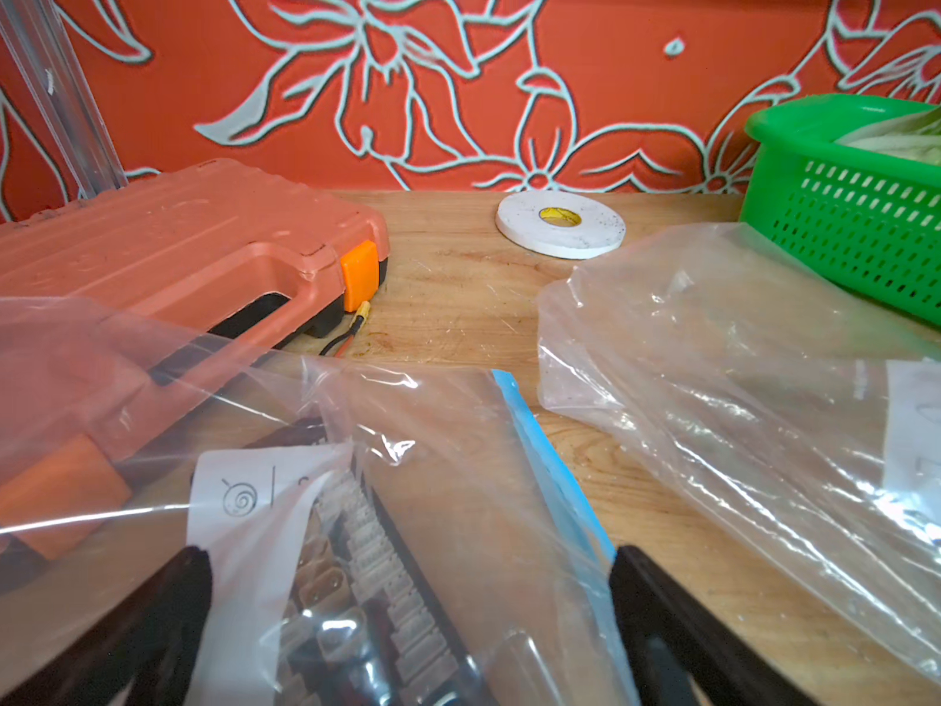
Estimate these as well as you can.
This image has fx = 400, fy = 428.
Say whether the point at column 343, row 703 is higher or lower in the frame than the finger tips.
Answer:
Lower.
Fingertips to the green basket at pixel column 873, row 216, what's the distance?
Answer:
41.5 cm.
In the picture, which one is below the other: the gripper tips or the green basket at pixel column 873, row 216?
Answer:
The gripper tips.
